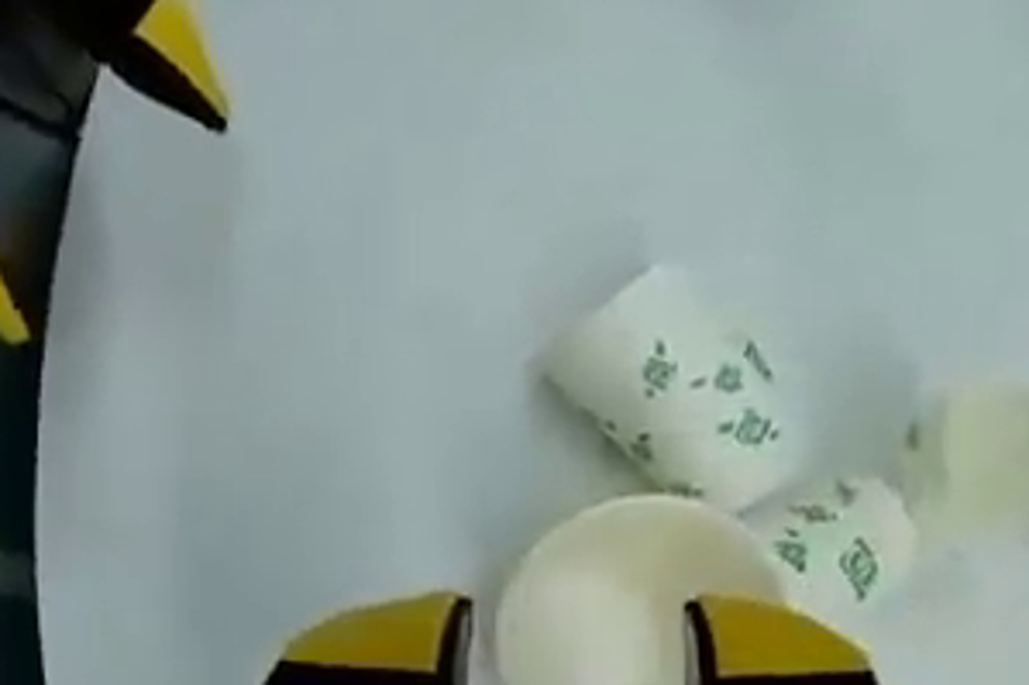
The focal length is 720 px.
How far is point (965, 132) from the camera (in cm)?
42.4
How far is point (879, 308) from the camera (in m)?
0.336
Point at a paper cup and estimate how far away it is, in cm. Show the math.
Position in the image: (686, 390)
Edges: (628, 457), (745, 336)
Span in pixels = √((745 − 628)² + (457 − 336)²) = 168 px
Real span ≈ 5.7 cm
Distance = focal length × real span / span in pixels = 720 × 5.7 / 168 = 24.4 cm
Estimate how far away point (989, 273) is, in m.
0.367
